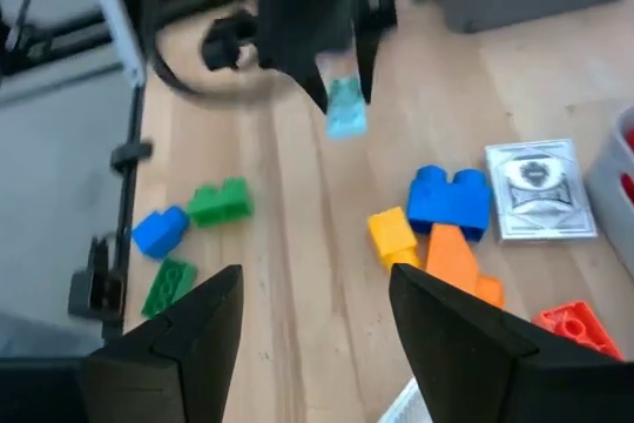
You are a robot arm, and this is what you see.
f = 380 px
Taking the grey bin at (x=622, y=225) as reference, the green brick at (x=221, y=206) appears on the left side in the photo.
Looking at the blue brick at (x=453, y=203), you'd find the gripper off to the left in this shot.
